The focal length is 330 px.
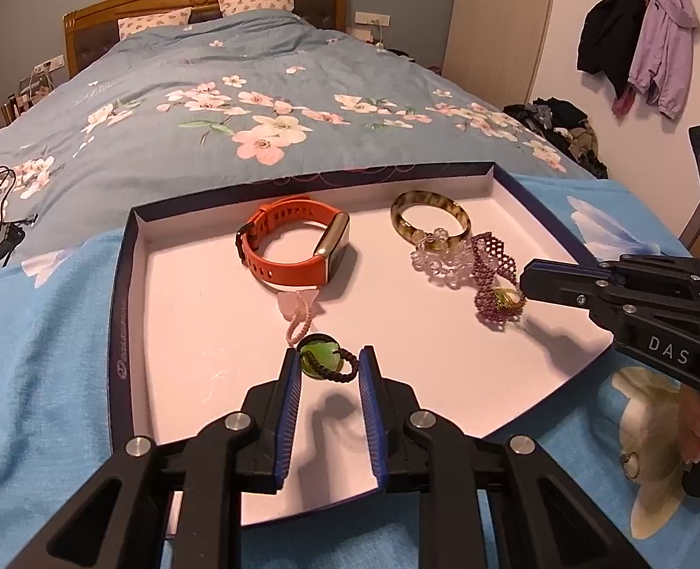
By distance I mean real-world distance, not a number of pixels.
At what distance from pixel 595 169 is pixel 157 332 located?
5.756 feet

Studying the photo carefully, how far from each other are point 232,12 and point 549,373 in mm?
2041

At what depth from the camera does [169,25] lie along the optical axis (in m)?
1.176

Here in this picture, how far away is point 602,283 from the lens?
0.127 m

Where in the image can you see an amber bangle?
(429, 214)

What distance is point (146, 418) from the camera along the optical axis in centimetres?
12.3

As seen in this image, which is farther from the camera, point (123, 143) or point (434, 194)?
point (123, 143)

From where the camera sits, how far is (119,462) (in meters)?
0.055

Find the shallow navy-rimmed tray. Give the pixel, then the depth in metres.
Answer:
(123,303), 0.137 metres

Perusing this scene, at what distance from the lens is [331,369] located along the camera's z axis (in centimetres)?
15.2

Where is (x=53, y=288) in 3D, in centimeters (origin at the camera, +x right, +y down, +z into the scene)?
(-19.3, 0.5, 15.2)

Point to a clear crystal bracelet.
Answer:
(438, 260)

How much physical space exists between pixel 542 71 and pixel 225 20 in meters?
1.774

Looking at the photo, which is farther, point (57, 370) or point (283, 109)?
point (283, 109)

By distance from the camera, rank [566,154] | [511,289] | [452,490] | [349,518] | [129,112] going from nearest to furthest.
[452,490] < [349,518] < [511,289] < [129,112] < [566,154]

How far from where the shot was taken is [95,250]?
182 mm

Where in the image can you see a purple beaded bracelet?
[489, 276]

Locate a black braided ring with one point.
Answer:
(324, 363)

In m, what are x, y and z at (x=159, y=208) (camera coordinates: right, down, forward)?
(-0.122, -0.049, 0.184)

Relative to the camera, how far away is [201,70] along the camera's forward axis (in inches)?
26.54

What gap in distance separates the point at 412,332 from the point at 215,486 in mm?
137

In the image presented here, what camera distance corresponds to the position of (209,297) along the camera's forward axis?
176 millimetres

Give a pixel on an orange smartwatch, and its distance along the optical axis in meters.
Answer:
(295,244), 0.211 meters
